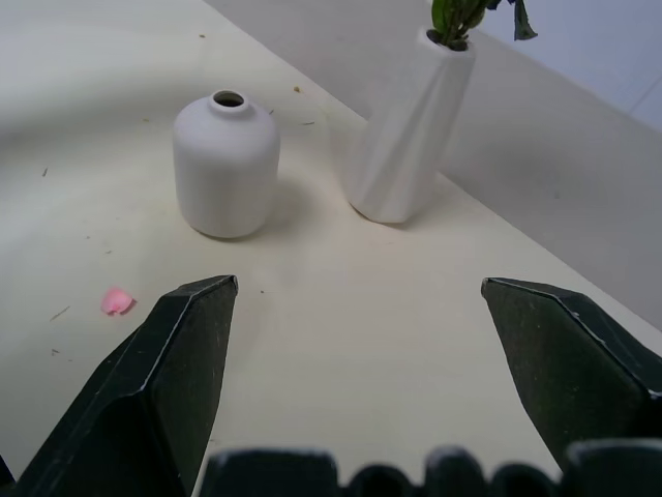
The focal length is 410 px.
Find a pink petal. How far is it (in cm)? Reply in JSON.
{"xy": [117, 301], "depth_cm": 25.6}
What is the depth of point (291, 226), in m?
0.333
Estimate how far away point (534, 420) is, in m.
0.082
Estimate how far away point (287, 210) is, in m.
0.342
